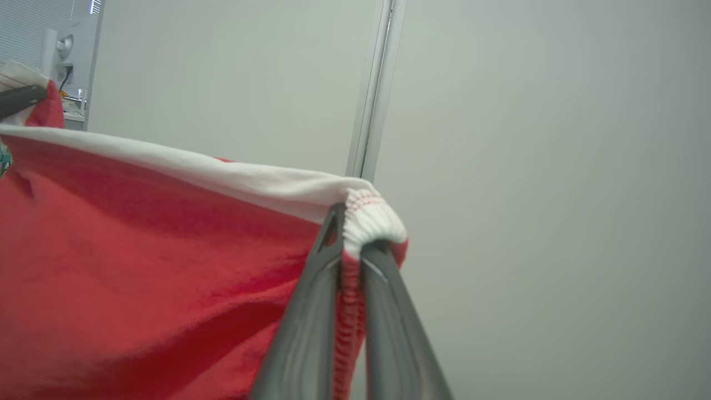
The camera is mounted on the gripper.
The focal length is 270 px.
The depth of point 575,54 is 51 cm.
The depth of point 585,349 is 51 cm.
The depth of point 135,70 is 84 cm.
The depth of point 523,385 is 54 cm.
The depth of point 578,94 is 51 cm.
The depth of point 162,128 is 81 cm.
